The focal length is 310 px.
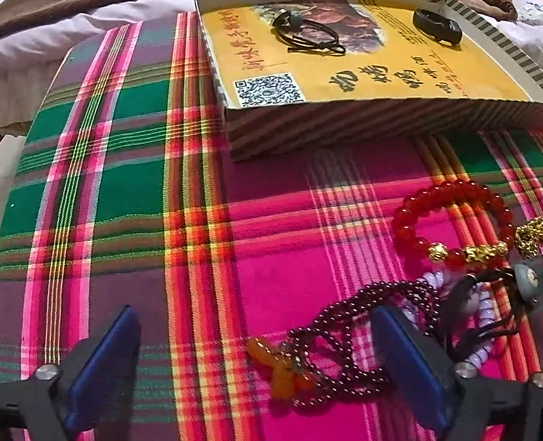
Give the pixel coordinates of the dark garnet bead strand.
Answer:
[340,321]

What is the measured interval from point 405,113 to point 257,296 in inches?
4.65

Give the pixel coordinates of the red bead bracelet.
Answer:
(450, 221)

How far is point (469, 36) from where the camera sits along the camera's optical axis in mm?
274

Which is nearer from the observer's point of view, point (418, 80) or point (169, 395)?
point (169, 395)

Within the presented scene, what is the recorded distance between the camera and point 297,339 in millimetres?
106

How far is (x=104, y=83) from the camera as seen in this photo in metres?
0.194

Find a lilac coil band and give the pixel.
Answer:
(480, 346)

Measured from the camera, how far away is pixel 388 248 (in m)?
0.133

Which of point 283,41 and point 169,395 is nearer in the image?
point 169,395

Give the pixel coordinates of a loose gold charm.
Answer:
[533,236]

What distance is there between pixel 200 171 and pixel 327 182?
63 mm

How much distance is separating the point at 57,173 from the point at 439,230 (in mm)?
214

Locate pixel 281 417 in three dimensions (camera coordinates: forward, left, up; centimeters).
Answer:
(9.6, -0.4, -7.2)

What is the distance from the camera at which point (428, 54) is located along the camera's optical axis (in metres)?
0.224

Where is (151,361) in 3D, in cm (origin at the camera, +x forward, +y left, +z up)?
(10.5, 4.6, -5.5)

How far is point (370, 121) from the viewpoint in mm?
147

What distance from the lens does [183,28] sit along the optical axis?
0.780 feet

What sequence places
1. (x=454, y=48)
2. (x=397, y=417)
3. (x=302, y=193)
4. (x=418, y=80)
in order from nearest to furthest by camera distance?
(x=397, y=417) < (x=302, y=193) < (x=418, y=80) < (x=454, y=48)

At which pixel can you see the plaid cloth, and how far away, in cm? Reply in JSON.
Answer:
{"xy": [110, 171], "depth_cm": 15.1}

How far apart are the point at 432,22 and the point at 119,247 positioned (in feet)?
1.098

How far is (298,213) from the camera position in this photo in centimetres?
14.1
